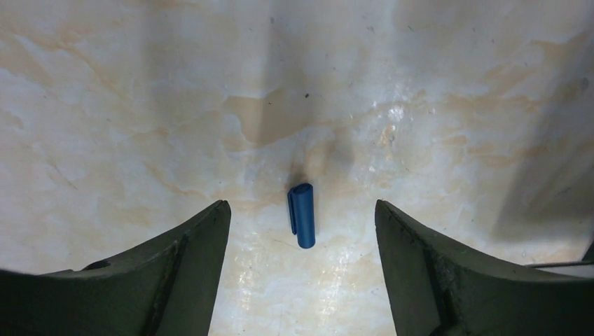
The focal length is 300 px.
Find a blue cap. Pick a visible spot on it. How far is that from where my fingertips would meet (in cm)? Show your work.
Where the fingertips would meet: pixel (302, 207), depth ≈ 14.9 cm
Blue cap: pixel (302, 218), depth ≈ 17.3 cm
Forward = object depth - fingertip depth = 17.3 - 14.9 = 2.4 cm
Right of the fingertips ≈ 0.0 cm
Down from the fingertips ≈ 1.0 cm
Distance = √(forward² + right² + down²) = √(2.4² + 0.0² + 1.0²) = 2.6 cm
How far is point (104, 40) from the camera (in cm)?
13.3
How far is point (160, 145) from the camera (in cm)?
15.8
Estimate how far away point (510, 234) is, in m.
0.202
